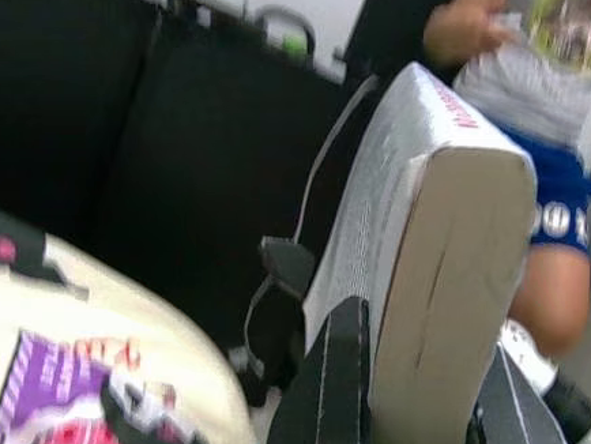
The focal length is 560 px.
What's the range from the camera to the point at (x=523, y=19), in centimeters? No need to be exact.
112
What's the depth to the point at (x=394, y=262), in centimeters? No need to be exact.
7
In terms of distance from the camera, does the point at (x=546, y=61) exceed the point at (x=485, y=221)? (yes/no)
yes
